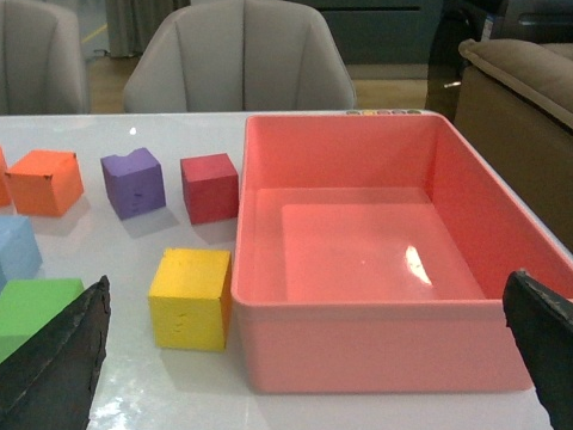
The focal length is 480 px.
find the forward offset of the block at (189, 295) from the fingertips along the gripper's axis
207 mm or so.
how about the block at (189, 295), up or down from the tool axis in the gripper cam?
Go down.
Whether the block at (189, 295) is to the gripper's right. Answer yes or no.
no
